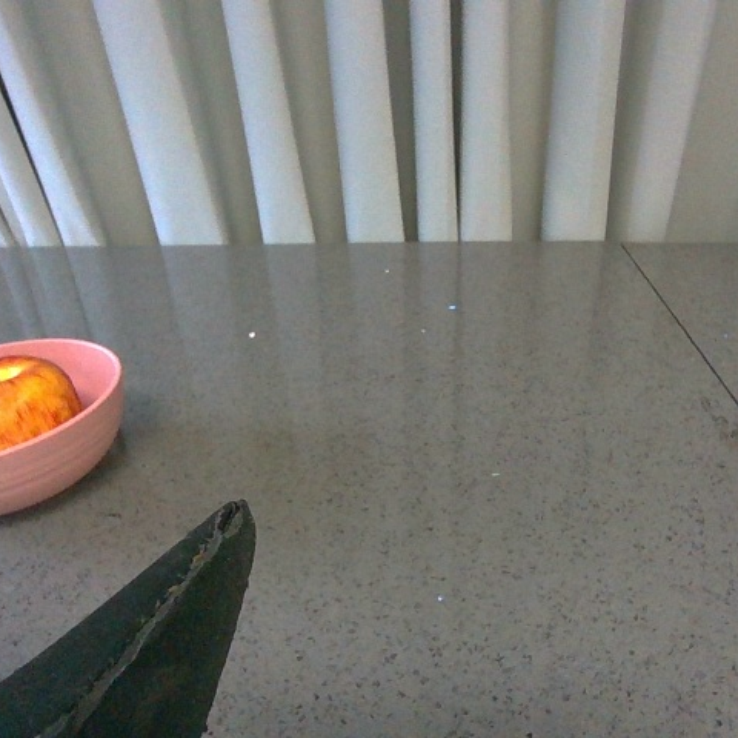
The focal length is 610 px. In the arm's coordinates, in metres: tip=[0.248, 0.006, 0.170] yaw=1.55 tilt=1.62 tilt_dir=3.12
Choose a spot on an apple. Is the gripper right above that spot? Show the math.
Apple: pixel (2, 403)
Going straight down, the gripper lands: below the image
Offset right in the image ≈ -0.232 m
Offset up in the image ≈ 0.190 m
Image right, in the arm's axes = (cos(yaw), sin(yaw)) = (cos(1.55), sin(1.55)) = (0.021, 1.000)
Image up, in the arm's axes = (-sin(yaw), cos(yaw)) = (-1.000, 0.021)
Move = offset right * image right + offset up * image up = -0.232 * (0.021, 1.000) + 0.190 * (-1.000, 0.021) = (-0.195, -0.228) m
Goal = tip + move = (0.248, 0.006) + (-0.195, -0.228) = (0.053, -0.222) m
Length of the move = sqrt((-0.195)^2 + (-0.228)^2) = 0.300 m
Lined up (within 0.02 m)? 0.300 >= 0.02, so no
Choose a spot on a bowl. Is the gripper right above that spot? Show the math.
Bowl: pixel (33, 463)
Going straight down, the gripper lands: below the image
Offset right in the image ≈ -0.200 m
Offset up in the image ≈ 0.157 m
Image right, in the arm's axes = (cos(yaw), sin(yaw)) = (cos(1.55), sin(1.55)) = (0.021, 1.000)
Image up, in the arm's axes = (-sin(yaw), cos(yaw)) = (-1.000, 0.021)
Move = offset right * image right + offset up * image up = -0.200 * (0.021, 1.000) + 0.157 * (-1.000, 0.021) = (-0.161, -0.197) m
Goal = tip + move = (0.248, 0.006) + (-0.161, -0.197) = (0.087, -0.191) m
Length of the move = sqrt((-0.161)^2 + (-0.197)^2) = 0.254 m
Lined up (within 0.02 m)? 0.254 >= 0.02, so no
